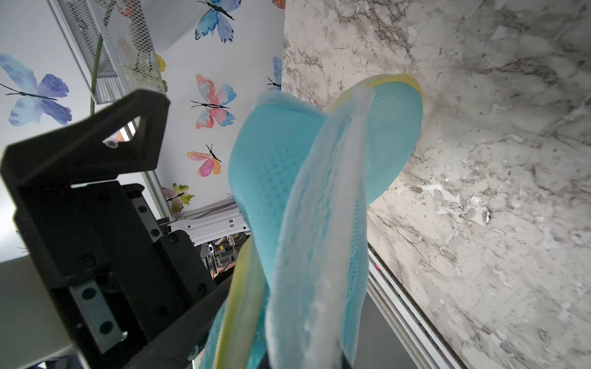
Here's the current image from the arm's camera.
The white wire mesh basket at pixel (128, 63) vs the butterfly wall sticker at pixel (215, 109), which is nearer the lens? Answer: The white wire mesh basket.
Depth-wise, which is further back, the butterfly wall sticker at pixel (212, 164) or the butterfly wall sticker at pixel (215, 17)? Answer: The butterfly wall sticker at pixel (212, 164).
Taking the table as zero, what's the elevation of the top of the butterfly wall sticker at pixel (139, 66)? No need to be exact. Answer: 0.32 m.
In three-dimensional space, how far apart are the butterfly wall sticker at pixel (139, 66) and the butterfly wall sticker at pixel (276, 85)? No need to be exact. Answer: 0.38 m.
